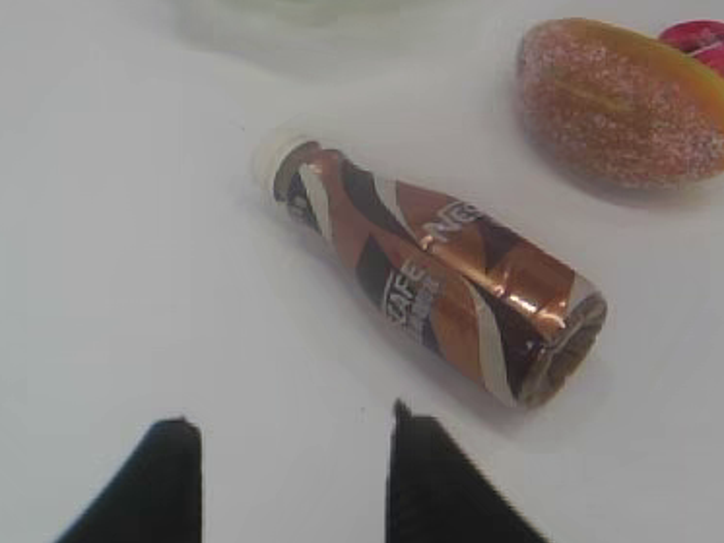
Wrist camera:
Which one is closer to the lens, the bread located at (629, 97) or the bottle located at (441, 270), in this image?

bottle

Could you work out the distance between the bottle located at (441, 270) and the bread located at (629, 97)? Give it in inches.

5.1

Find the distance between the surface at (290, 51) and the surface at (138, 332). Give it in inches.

7.7

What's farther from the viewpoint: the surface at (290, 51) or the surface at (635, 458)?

surface at (290, 51)

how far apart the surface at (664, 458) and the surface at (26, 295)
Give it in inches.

10.9

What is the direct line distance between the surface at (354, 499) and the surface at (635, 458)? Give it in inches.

4.4

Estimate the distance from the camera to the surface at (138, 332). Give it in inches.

16.2

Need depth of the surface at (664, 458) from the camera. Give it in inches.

15.3

